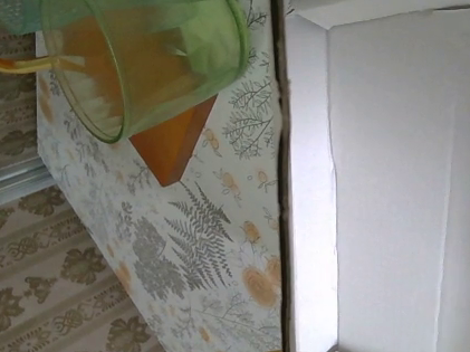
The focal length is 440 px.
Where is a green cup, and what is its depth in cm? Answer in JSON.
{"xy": [143, 48], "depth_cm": 20.4}
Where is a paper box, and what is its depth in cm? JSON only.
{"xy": [466, 106], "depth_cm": 17.8}
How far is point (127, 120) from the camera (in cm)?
21.3
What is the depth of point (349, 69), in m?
0.205
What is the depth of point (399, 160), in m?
0.207
